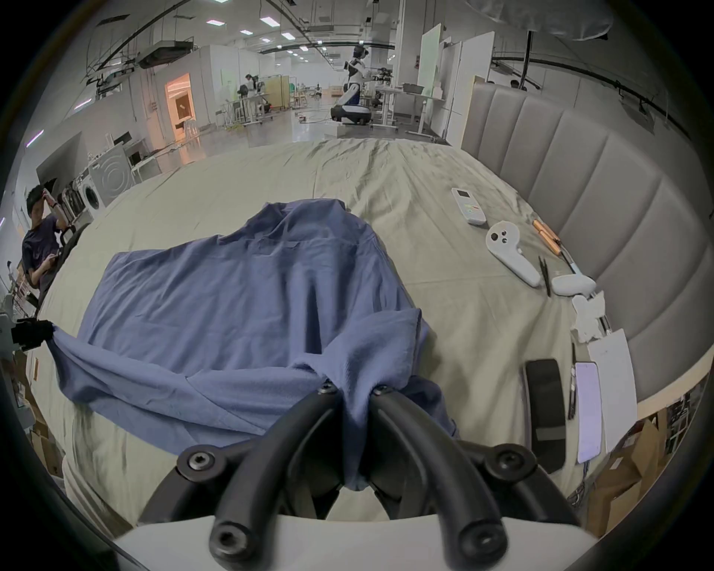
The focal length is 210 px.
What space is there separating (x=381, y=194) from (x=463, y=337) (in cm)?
32.7

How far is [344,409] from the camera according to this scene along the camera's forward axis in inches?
3.33

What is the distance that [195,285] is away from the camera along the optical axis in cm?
25.8

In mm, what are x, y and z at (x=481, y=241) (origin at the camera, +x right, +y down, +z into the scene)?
(232, -83, 347)

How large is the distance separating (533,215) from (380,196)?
440mm

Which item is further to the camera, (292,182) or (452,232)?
(292,182)

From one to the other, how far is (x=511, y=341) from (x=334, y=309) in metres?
0.235

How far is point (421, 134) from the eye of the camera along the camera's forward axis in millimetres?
2802

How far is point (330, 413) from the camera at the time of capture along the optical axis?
7.3 centimetres

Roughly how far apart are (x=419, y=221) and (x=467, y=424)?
33.0 centimetres

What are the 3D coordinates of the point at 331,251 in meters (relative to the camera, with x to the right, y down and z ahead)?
(-0.037, -0.049, 0.293)

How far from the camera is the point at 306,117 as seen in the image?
3.506 metres

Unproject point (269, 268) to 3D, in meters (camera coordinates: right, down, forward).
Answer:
(-0.124, -0.025, 0.279)

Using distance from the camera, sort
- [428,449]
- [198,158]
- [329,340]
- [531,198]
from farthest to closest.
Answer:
[198,158] > [531,198] > [329,340] > [428,449]

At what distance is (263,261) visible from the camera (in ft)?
0.932

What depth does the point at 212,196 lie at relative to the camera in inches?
16.63

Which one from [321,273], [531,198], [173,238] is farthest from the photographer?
[531,198]

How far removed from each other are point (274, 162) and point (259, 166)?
49 mm

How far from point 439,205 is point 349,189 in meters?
0.196

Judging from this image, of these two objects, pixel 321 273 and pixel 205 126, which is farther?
pixel 205 126

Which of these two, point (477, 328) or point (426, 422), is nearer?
point (426, 422)

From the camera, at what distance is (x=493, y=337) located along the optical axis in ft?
0.758

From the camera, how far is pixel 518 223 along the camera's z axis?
1.307 ft
